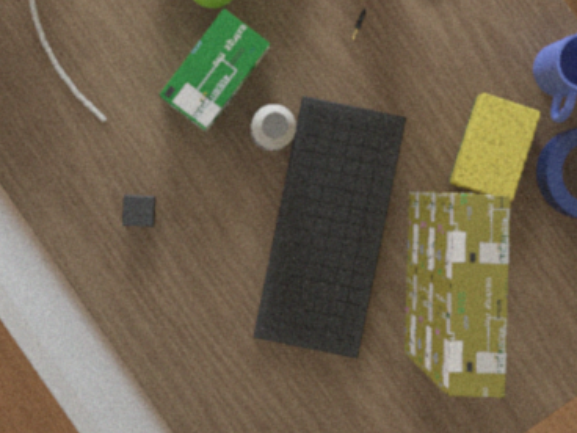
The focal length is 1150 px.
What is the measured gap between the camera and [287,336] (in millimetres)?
1412

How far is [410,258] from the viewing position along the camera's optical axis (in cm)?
141.2

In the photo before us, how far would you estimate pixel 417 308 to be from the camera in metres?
1.34

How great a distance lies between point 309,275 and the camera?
55.56 inches

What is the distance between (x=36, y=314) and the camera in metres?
1.20

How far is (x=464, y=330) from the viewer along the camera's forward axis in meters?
1.15

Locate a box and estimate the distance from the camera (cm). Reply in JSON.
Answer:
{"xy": [458, 291], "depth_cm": 114.8}

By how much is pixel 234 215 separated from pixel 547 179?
37.9 cm

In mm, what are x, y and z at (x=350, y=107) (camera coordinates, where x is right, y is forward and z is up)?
(76, 1411, 133)

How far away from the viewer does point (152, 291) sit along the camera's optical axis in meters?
1.42

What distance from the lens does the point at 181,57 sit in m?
1.41

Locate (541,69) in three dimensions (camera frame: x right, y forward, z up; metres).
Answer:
(0.304, 1.397, 0.177)
